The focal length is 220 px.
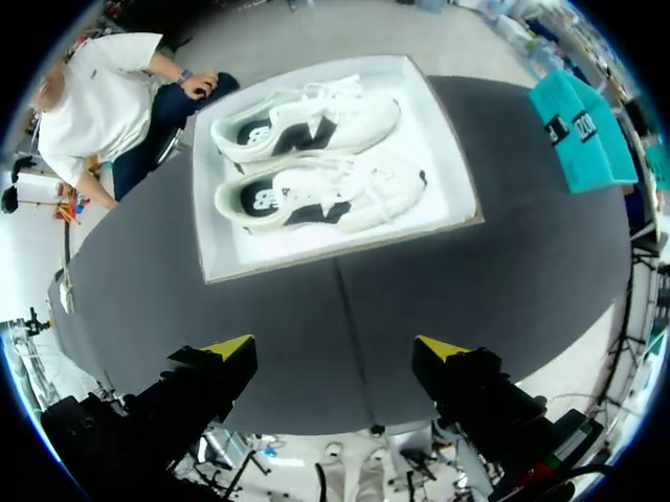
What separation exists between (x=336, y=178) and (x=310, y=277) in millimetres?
164

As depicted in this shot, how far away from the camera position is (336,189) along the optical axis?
0.27 m

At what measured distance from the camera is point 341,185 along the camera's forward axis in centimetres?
27.0

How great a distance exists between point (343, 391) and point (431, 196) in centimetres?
37.9

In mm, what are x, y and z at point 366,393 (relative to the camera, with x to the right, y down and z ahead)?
(58, 256, 353)

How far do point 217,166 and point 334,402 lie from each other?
19.24 inches

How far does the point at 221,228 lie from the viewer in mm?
323

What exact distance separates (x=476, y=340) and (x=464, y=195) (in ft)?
0.86

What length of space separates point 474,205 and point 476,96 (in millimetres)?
317

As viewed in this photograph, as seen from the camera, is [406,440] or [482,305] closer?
[482,305]

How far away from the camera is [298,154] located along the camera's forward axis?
12.46 inches

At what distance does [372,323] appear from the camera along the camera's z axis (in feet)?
1.14

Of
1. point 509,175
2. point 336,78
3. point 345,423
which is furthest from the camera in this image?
point 345,423

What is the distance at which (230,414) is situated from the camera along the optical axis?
0.39 metres

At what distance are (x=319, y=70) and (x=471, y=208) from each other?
302mm

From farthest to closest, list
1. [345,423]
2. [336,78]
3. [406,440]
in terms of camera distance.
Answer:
[406,440], [345,423], [336,78]

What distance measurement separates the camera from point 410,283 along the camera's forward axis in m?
0.34

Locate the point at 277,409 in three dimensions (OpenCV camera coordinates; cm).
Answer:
(-12.2, 32.3, 37.4)

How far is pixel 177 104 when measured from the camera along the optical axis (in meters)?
0.50

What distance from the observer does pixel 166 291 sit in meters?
0.39

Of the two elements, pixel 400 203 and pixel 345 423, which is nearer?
pixel 400 203

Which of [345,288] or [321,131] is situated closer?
[321,131]

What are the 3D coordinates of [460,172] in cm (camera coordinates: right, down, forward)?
(17.2, -11.7, 25.6)
